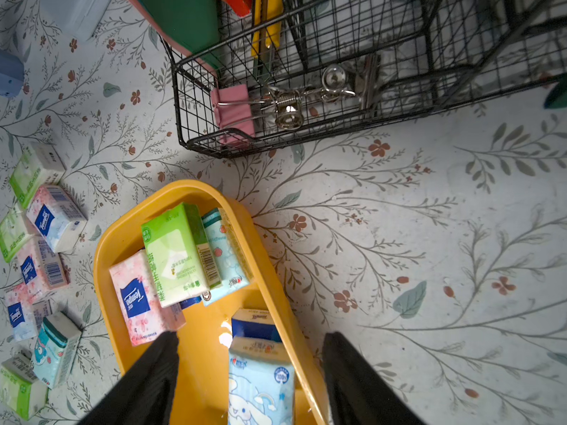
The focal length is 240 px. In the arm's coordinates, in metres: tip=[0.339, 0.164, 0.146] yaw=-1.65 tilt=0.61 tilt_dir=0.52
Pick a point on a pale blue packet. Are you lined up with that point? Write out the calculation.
Pale blue packet: at (260, 383)
Spot straight below the gripper: (309, 269)
Offset right in the picture ≈ -0.027 m
Offset up in the picture ≈ -0.070 m
Picture right, in the arm's axes = (cos(yaw), sin(yaw)) = (cos(-1.65), sin(-1.65)) = (-0.079, -0.997)
Picture up, in the arm's axes = (-sin(yaw), cos(yaw)) = (0.997, -0.079)
Move = offset right * picture right + offset up * picture up = -0.027 * (-0.079, -0.997) + (-0.070) * (0.997, -0.079) = (-0.068, 0.032) m
Target = tip + move = (0.339, 0.164) + (-0.068, 0.032) = (0.271, 0.196) m
Length of the move = sqrt((-0.068)^2 + 0.032^2) = 0.075 m
Lined up (within 0.02 m)? 0.075 >= 0.02, so no
